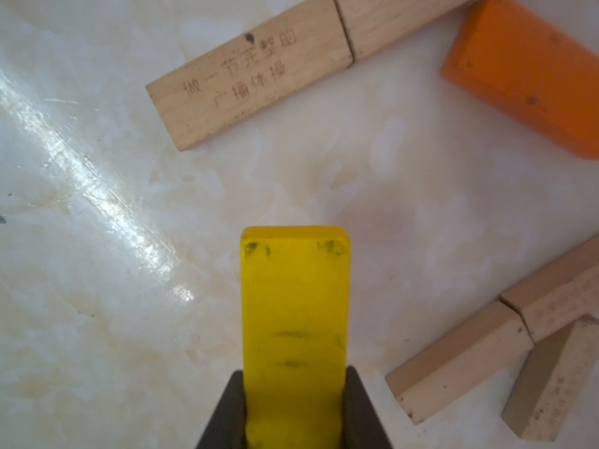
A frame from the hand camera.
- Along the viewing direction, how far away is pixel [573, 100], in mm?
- 129mm
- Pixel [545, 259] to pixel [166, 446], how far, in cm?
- 23.5cm
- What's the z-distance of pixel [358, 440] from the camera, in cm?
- 6.7cm
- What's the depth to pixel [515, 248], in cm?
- 16.1cm
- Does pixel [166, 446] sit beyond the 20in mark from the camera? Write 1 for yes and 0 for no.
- 0
